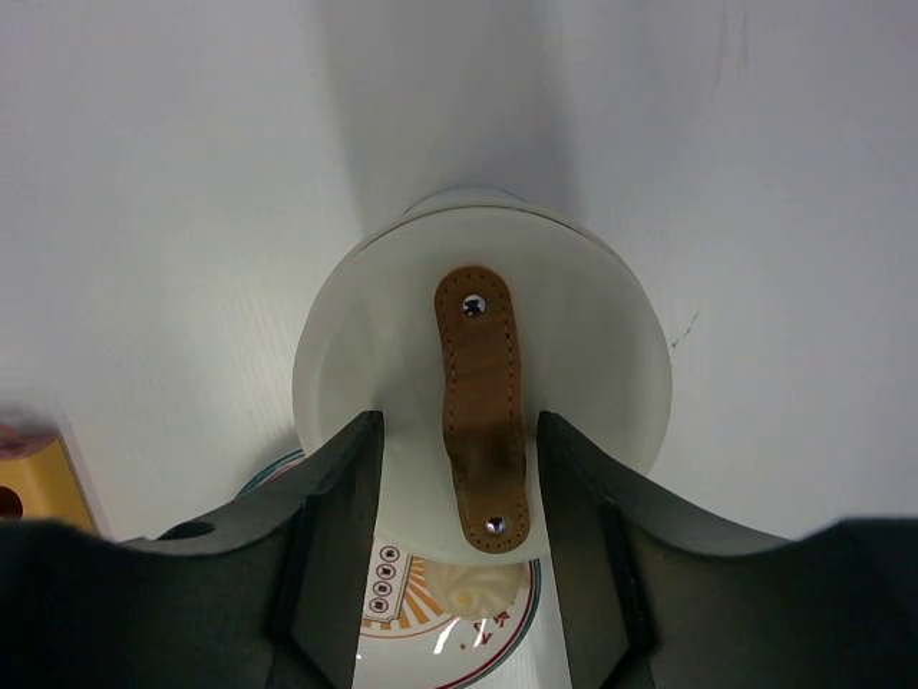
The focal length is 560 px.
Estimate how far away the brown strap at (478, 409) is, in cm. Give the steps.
True size ~ 2.0 cm
Edge pixels: (444, 412), (523, 407)
Apparent size = sqrt((523 - 444)**2 + (412 - 407)**2) = 79 px
Distance = focal length * true size / apparent size = 560 * 2.0 / 79 = 14.2 cm
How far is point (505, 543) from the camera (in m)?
0.154
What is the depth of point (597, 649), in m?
0.083
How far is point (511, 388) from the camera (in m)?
0.140
